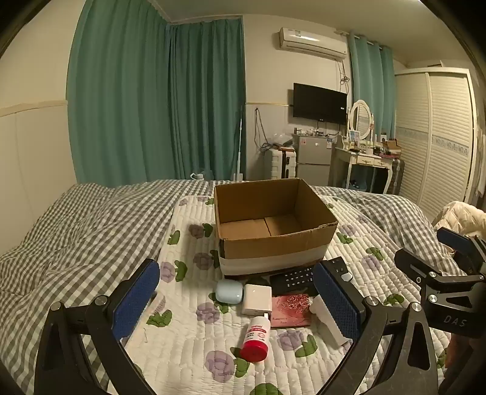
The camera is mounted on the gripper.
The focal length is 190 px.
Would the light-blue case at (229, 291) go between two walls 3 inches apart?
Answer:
Yes
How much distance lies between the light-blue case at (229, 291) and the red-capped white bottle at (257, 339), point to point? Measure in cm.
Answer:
Roughly 11.2 centimeters
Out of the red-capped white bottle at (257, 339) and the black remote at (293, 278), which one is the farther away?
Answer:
The black remote
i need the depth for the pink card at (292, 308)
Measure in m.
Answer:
Roughly 0.279 meters
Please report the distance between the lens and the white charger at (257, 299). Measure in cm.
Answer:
Roughly 28.7 centimeters
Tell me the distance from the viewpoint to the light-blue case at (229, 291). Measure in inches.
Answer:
Roughly 11.9 inches
